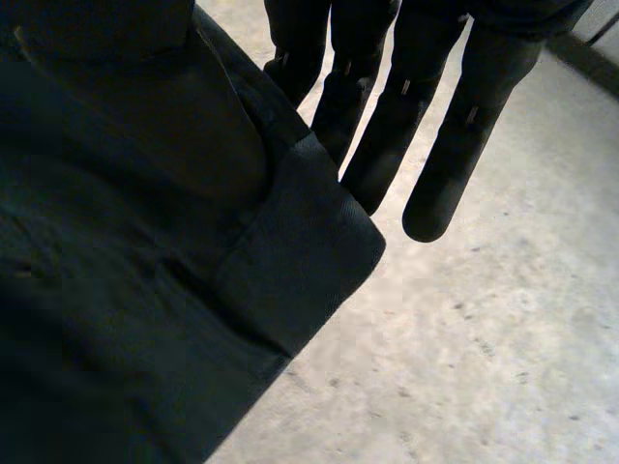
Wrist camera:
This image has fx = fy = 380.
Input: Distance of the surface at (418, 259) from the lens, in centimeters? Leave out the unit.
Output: 68.3
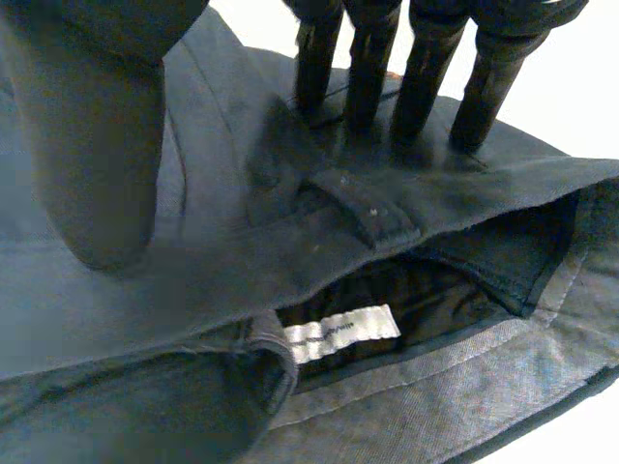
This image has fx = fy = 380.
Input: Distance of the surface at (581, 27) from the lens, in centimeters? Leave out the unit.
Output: 53.7
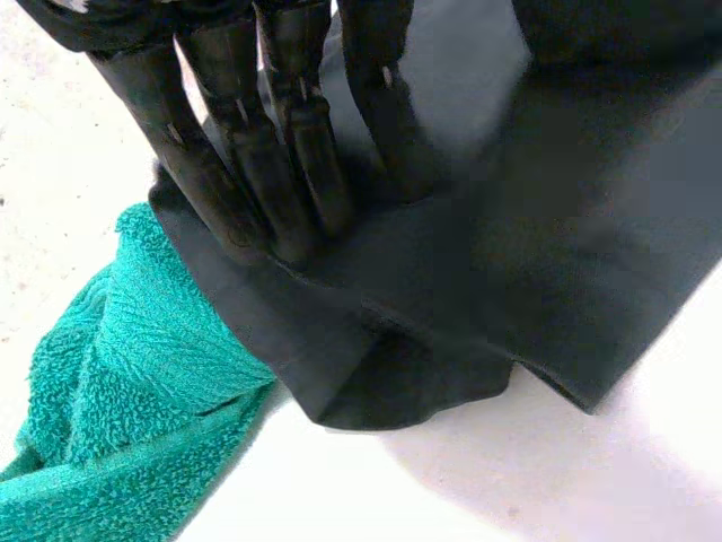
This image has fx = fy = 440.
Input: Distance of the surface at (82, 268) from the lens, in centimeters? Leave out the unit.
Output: 53.0
